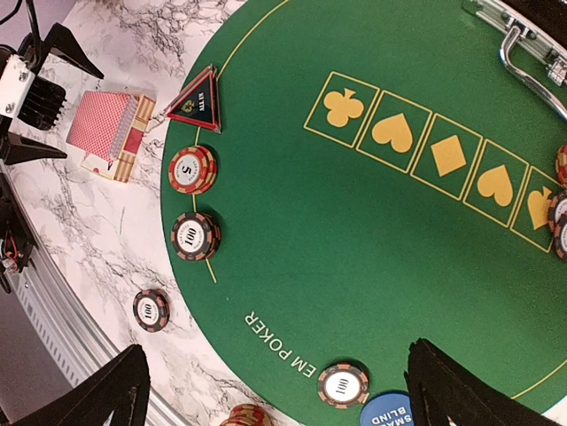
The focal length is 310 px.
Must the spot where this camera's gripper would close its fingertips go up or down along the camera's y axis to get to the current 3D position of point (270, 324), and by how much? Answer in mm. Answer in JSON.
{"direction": "down", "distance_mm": 37}

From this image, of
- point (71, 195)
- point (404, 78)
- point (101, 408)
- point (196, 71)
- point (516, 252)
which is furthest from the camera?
point (71, 195)

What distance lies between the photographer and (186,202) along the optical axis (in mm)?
261

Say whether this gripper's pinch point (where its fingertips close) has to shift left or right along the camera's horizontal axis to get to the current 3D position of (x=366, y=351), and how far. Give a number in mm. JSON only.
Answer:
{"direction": "right", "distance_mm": 66}

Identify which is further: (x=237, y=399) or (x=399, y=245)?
(x=237, y=399)

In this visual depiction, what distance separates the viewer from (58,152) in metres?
0.26

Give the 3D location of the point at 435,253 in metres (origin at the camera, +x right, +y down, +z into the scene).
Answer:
(0.115, 0.031, 0.199)

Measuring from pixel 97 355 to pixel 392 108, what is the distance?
0.40 meters

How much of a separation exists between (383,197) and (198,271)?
0.16m

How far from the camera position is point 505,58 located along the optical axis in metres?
0.18

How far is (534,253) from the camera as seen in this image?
17.4 cm

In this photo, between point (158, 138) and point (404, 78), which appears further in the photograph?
point (158, 138)

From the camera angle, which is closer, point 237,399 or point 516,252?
point 516,252

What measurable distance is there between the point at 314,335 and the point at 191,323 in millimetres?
110

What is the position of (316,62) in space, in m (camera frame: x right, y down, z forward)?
(0.034, -0.126, 0.238)

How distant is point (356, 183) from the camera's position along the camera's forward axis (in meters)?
0.22

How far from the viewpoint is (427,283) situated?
198 mm

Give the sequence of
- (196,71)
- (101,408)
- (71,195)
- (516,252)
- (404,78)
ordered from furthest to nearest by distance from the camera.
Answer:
(71,195) → (196,71) → (404,78) → (516,252) → (101,408)

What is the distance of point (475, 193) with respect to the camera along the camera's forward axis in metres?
0.19

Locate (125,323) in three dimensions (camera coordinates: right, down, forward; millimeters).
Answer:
(-156, 116, 275)

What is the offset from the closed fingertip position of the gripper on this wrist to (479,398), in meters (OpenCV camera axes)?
(0.049, -0.006, -0.040)

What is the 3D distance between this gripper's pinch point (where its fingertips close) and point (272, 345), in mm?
145

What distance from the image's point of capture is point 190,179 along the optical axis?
0.822 ft

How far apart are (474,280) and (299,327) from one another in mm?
138

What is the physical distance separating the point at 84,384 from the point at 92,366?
31.4cm

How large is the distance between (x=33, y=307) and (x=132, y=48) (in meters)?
0.39

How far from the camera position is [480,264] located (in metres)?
0.19
